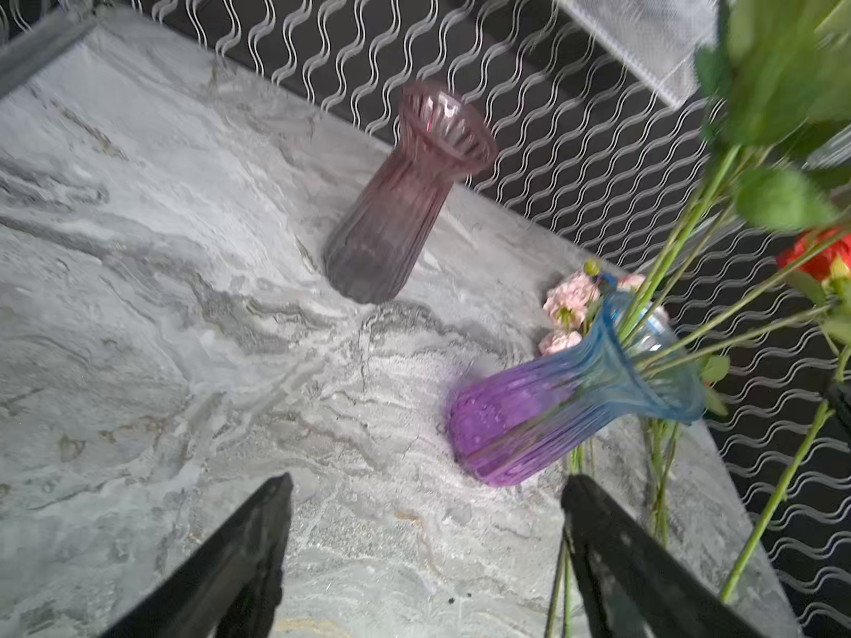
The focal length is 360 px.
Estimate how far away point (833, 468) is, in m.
0.594
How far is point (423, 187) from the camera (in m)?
0.319
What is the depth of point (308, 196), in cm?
47.6
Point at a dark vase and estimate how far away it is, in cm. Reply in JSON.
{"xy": [444, 149], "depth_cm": 27.8}
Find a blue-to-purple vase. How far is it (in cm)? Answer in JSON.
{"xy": [522, 417], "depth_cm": 31.7}
